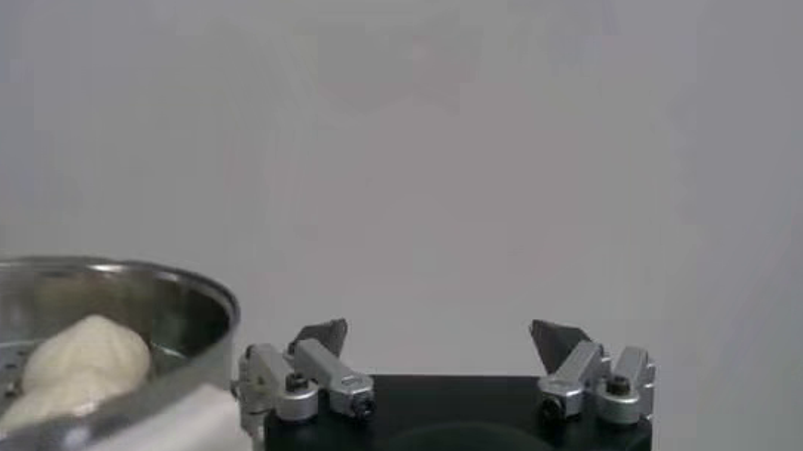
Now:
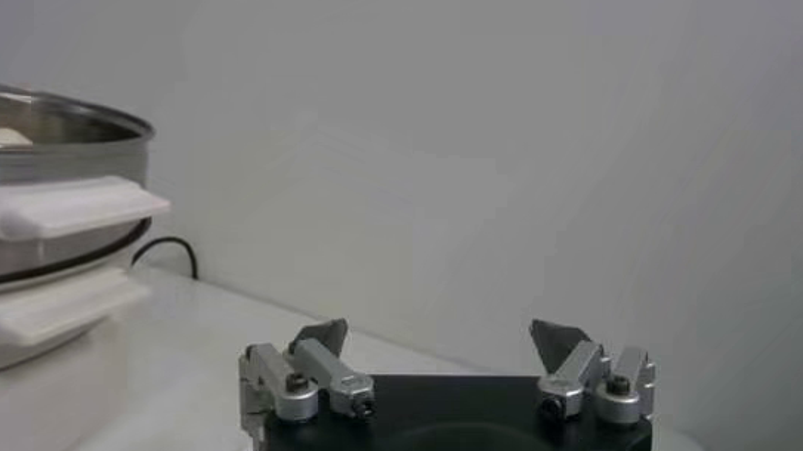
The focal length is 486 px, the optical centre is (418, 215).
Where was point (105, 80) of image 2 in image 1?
[181, 217]
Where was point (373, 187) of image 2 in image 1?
[460, 315]
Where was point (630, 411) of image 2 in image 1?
on the gripper
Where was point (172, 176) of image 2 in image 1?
[248, 310]
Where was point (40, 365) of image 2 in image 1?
out of view
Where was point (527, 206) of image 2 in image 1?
[639, 331]
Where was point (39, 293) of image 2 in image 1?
out of view
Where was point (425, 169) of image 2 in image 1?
[516, 294]
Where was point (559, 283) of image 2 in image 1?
[688, 418]
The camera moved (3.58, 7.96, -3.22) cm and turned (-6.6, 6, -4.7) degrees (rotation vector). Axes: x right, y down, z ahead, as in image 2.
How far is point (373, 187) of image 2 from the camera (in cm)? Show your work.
In image 1: (460, 315)
Lens distortion: small
With the camera's turn undone = (460, 315) rotated by (6.6, -6, 4.7) degrees = (403, 259)
Shift in y = 259 - 187 = 72 px
Pixels from centre = 259 - 215 = 44 px
Depth = (focal length × move down - pixels from centre × move ahead) / shift = (486 × 7.96 - 44 × (-3.22)) / 72 = (3868.56 - (-141.68)) / 72 = 4010.24 / 72 = 55.7 cm
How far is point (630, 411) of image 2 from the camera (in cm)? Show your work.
In image 1: it moves with the camera, so can't triangulate
Estimated depth ≈ 14.5 cm
